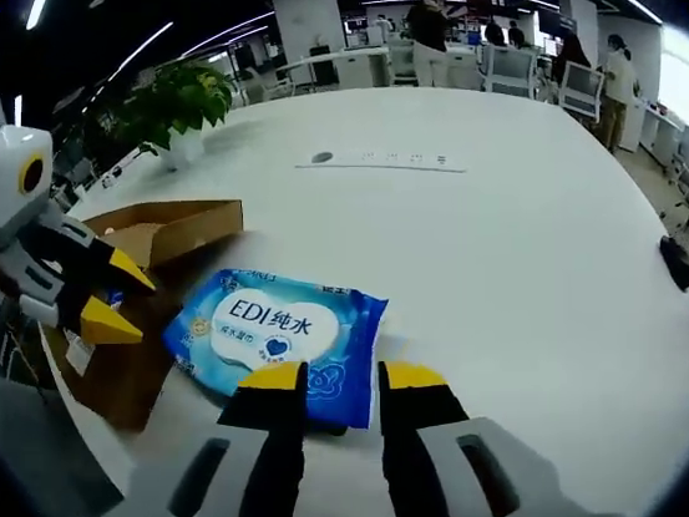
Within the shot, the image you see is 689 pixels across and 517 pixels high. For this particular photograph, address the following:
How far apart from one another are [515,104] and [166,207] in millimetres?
945

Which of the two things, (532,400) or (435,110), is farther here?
(435,110)

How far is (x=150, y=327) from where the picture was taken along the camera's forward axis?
197 millimetres

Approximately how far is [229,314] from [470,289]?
0.718 ft

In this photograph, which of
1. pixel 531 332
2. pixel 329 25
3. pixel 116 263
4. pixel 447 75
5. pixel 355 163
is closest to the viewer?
pixel 116 263

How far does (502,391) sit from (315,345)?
0.153 meters

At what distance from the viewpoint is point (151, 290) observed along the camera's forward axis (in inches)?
6.59

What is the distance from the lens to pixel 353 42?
3.967 meters

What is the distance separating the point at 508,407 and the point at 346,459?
5.08 inches

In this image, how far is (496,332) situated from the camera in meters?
0.196

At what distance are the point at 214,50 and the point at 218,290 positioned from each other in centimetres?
684.5

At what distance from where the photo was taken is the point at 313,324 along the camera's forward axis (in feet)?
0.623

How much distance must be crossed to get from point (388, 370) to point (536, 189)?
37.1 centimetres

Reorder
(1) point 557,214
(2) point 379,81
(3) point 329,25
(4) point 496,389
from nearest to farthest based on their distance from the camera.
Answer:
1. (4) point 496,389
2. (1) point 557,214
3. (2) point 379,81
4. (3) point 329,25

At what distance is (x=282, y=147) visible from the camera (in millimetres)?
532

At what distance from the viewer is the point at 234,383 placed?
16.1 cm

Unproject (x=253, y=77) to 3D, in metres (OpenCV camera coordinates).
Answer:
(-1.893, -3.744, 4.286)

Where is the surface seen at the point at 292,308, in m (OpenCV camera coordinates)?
(-0.041, 0.040, 0.204)

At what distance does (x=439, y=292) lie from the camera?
0.236 m

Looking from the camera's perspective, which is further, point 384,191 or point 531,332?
point 384,191

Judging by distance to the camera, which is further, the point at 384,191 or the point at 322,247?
the point at 384,191

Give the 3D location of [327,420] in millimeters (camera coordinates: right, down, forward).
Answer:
(-10, 99, 138)

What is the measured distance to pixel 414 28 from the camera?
1.654 m
